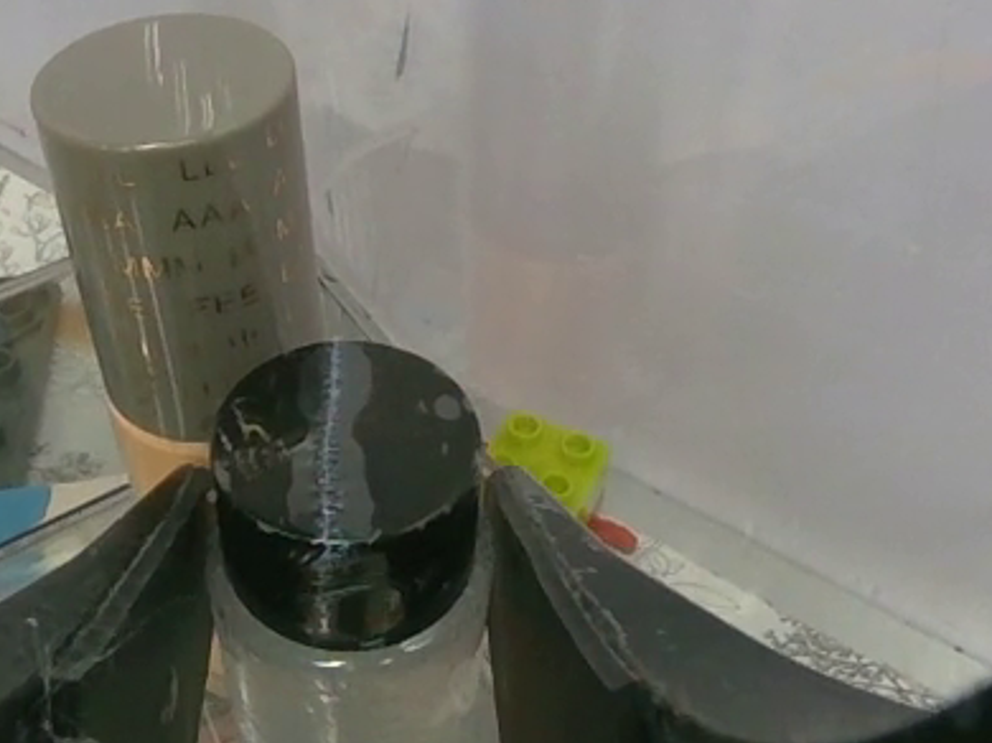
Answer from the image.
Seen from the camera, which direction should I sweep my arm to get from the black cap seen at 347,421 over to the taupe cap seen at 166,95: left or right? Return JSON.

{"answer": "left"}

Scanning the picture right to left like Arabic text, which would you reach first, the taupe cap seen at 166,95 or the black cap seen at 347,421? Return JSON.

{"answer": "the black cap"}

